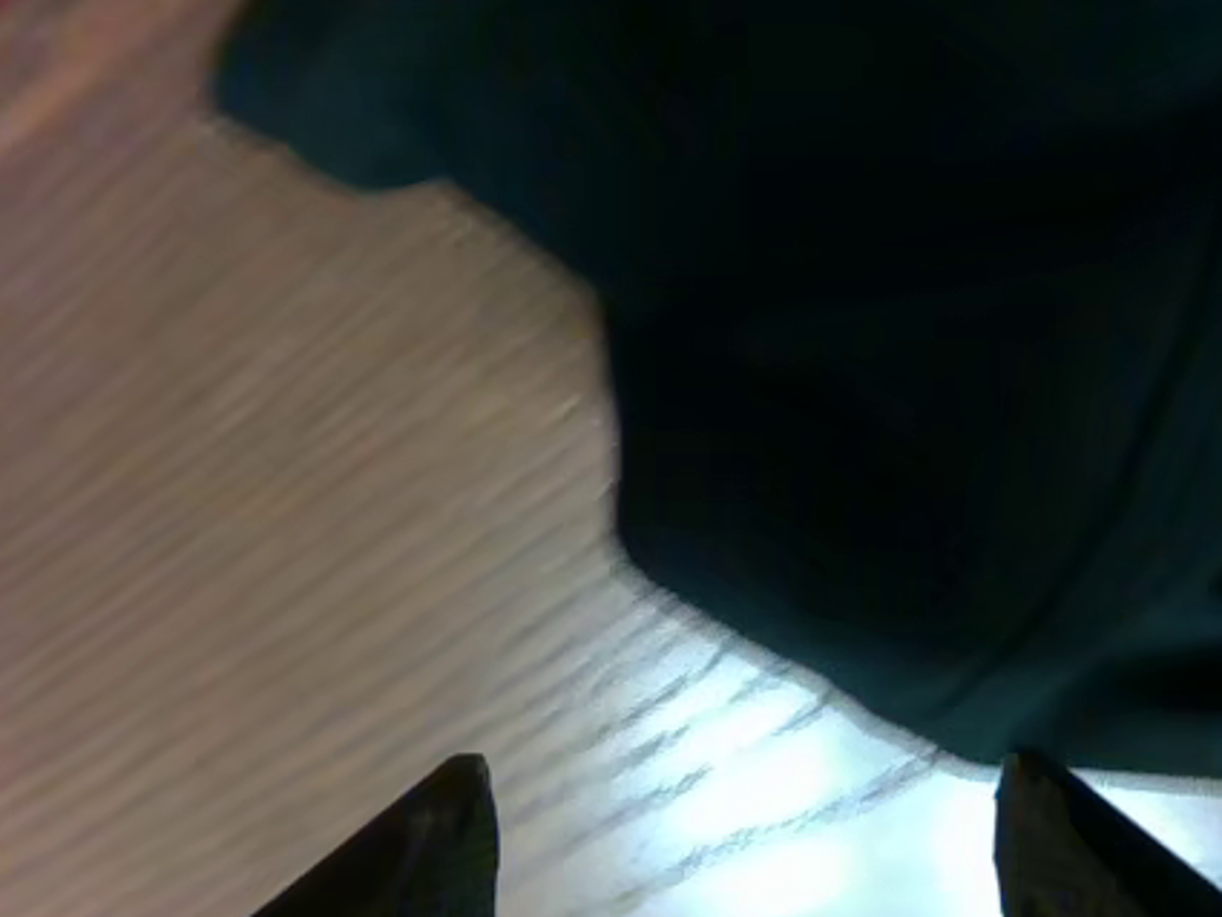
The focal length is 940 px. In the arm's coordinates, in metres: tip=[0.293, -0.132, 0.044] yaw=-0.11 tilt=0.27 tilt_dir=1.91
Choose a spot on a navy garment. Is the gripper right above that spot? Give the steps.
Navy garment: pixel (1128, 277)
Where the gripper would land: (769, 688)
Offset right in the picture ≈ 0.045 m
Offset up in the picture ≈ 0.056 m
Picture right, in the arm's axes = (cos(yaw), sin(yaw)) = (cos(-0.11), sin(-0.11)) = (0.994, -0.110)
Picture up, in the arm's axes = (-sin(yaw), cos(yaw)) = (0.110, 0.994)
Move = offset right * picture right + offset up * picture up = 0.045 * (0.994, -0.110) + 0.056 * (0.110, 0.994) = (0.051, 0.051) m
Target = tip + move = (0.293, -0.132) + (0.051, 0.051) = (0.344, -0.081) m
Distance to move = sqrt(0.051^2 + 0.051^2) = 0.072 m
Lined up (within 0.02 m)? 0.072 >= 0.02, so no
